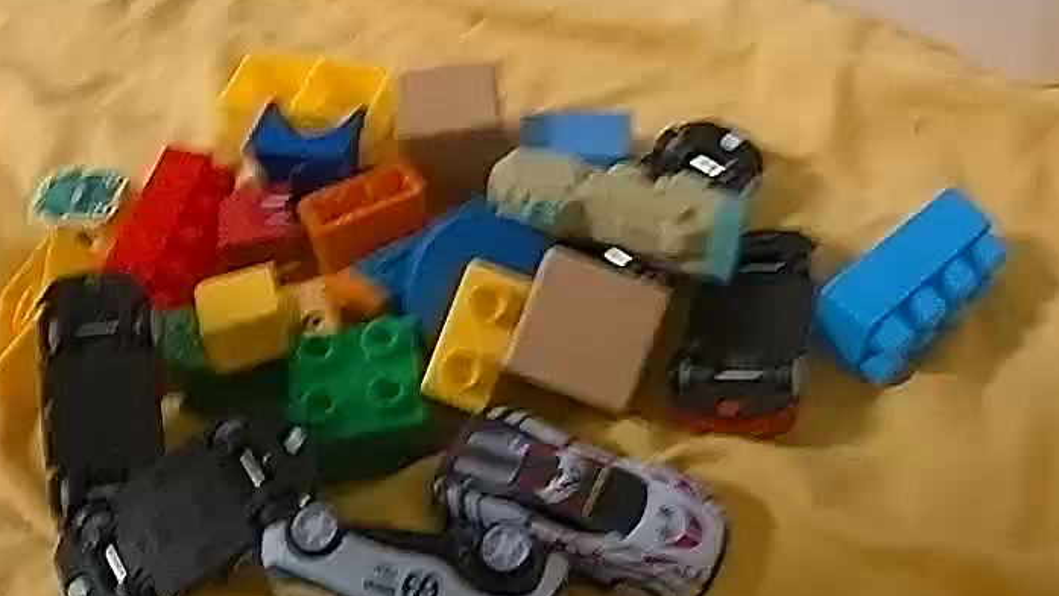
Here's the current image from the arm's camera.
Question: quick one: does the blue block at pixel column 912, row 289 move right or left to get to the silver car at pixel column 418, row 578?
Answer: Left

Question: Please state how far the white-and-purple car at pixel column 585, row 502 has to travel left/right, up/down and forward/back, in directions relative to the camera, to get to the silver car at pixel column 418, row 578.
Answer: Left: 1.2 inches, down: 0.6 inches, back: 0.2 inches

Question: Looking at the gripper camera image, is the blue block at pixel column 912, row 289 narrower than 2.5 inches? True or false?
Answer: True

